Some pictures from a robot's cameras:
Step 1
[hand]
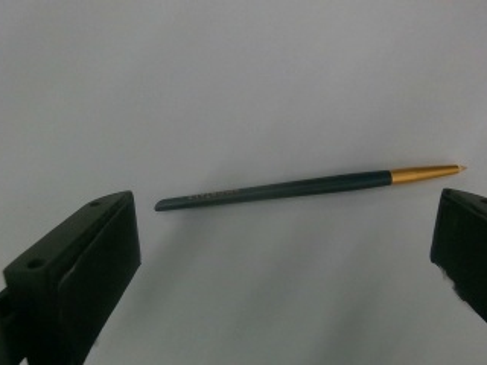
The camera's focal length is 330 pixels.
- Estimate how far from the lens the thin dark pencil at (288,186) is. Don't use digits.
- one hundred fifty-four millimetres
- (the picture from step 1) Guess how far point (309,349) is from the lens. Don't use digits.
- one hundred fifty-six millimetres
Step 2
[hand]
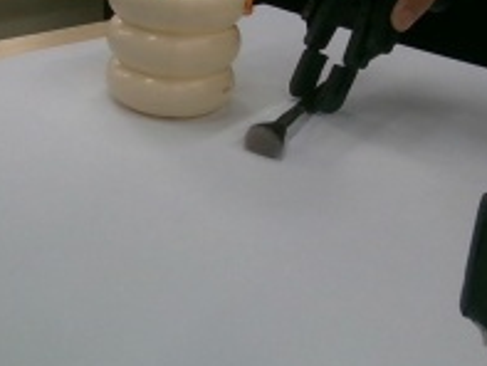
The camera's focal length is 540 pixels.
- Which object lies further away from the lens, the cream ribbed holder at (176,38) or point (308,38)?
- point (308,38)
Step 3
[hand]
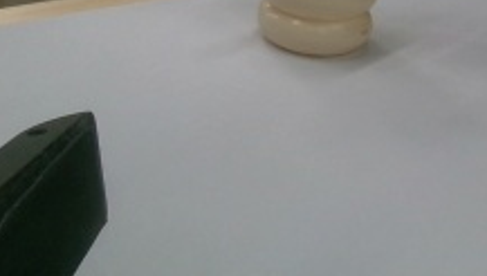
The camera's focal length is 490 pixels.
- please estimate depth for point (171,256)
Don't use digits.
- two hundred twenty-eight millimetres
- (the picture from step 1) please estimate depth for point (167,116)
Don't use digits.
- one hundred fifty-six millimetres
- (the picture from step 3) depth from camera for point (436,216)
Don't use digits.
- two hundred fifty-four millimetres
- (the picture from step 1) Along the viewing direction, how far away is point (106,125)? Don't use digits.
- one hundred fifty-four millimetres
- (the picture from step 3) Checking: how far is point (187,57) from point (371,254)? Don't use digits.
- two hundred twenty-six millimetres
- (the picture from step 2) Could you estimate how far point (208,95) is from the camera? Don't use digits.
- four hundred millimetres
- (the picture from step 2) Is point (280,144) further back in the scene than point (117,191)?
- yes
